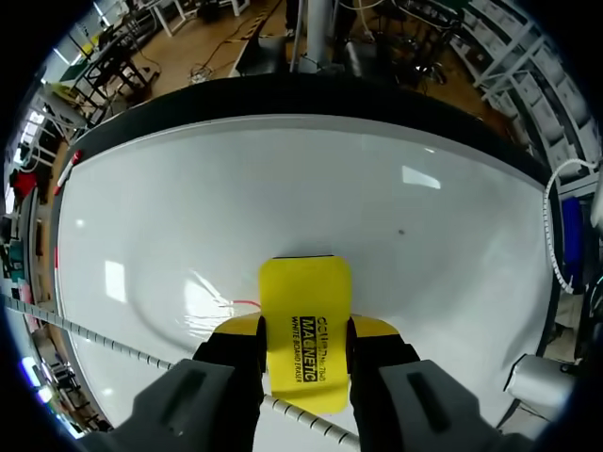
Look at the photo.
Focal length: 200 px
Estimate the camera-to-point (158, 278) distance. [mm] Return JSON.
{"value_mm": 126}
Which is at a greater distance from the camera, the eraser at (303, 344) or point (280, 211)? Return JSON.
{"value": "point (280, 211)"}
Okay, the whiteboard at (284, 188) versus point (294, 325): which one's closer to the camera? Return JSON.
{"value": "point (294, 325)"}
